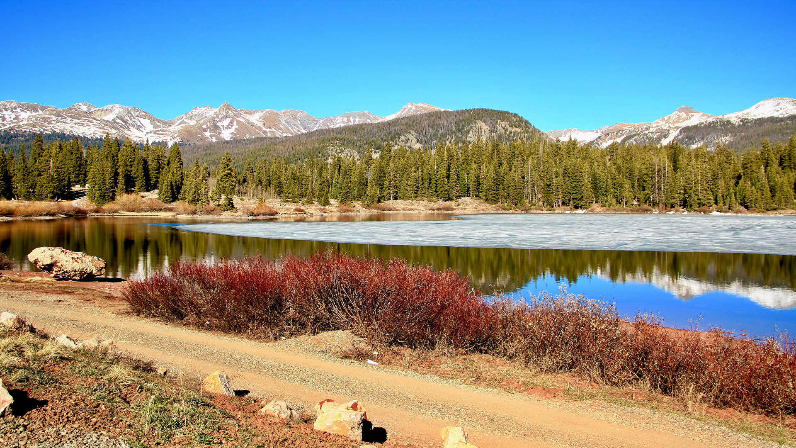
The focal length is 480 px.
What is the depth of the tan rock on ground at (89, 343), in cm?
752.3
